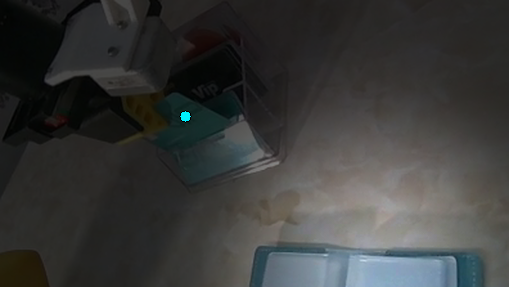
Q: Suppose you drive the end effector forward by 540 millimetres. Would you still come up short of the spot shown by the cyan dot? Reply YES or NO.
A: NO
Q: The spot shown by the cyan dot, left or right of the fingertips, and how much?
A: 85 millimetres left
